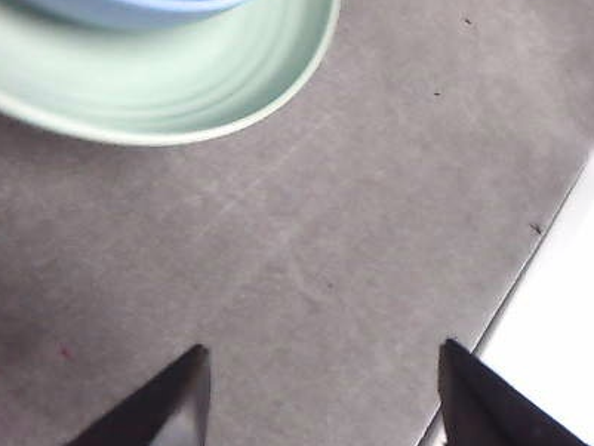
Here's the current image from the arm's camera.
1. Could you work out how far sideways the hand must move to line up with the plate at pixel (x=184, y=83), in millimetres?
Left by 69 mm
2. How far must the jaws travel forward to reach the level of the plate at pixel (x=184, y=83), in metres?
Approx. 0.217 m
